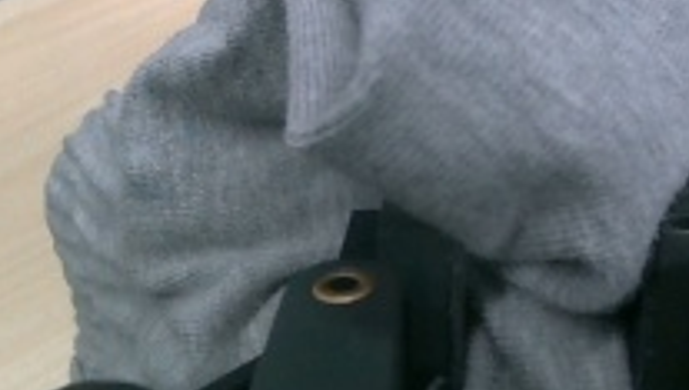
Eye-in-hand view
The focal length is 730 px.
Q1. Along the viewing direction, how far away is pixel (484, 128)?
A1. about 3.0 in

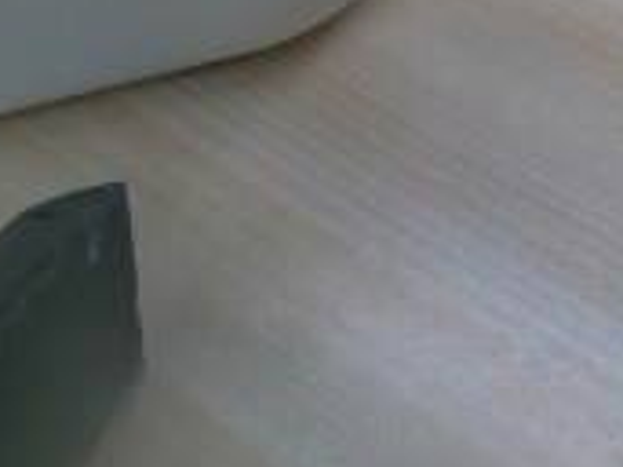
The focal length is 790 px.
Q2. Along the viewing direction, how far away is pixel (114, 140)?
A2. about 4.7 in

